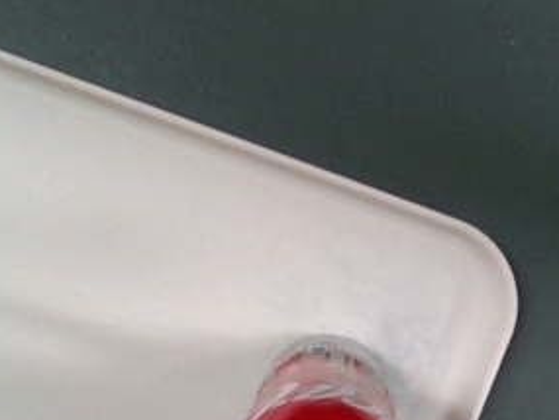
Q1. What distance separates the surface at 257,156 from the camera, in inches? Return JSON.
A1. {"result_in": 11.9}

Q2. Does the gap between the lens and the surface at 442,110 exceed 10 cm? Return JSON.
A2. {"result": true}

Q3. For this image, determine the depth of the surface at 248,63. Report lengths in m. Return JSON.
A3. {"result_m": 0.302}

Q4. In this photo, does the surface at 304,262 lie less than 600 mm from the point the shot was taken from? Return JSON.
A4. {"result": true}

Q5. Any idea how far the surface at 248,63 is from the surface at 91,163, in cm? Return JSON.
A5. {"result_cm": 7.2}

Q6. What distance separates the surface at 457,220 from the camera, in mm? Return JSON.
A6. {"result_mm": 296}

